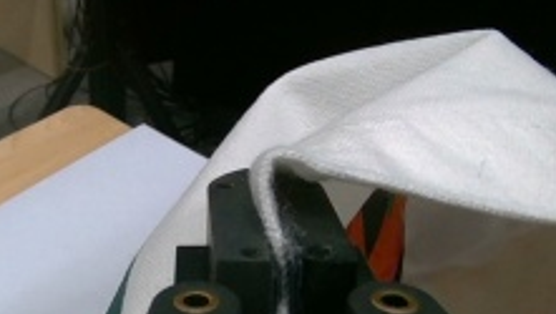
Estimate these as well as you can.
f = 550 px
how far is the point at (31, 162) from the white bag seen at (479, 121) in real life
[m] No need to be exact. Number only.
0.44
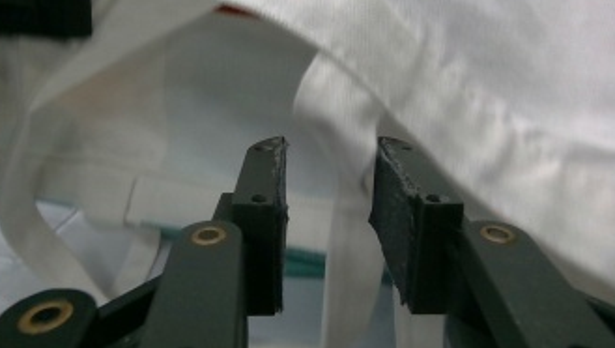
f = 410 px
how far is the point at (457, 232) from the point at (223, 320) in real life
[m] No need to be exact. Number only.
0.05
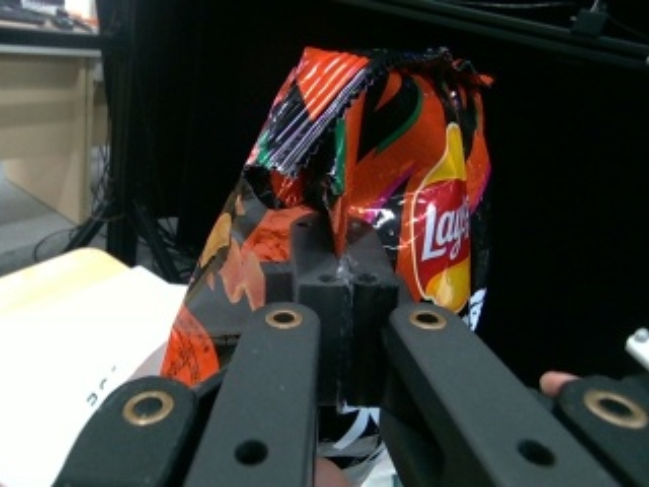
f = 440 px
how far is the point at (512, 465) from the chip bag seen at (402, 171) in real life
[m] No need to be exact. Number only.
0.11
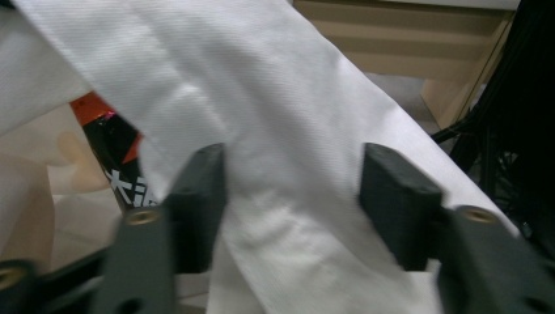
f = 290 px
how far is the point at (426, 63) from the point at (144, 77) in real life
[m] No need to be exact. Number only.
1.69
